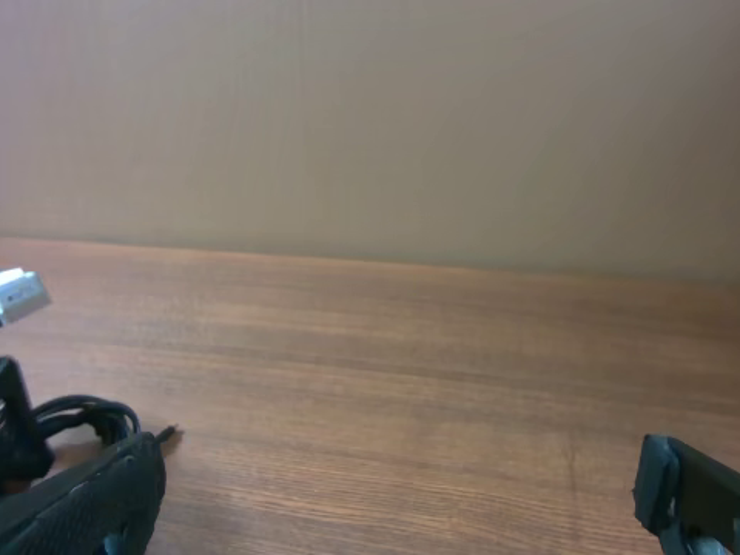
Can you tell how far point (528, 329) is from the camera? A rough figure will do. About 0.48 metres.
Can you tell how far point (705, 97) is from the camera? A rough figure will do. About 0.50 metres.
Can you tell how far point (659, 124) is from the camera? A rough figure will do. About 0.52 metres.
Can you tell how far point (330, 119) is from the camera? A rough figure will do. About 0.59 metres.
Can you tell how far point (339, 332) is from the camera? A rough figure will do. About 0.49 metres.
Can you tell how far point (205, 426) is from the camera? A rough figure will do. About 0.38 metres.
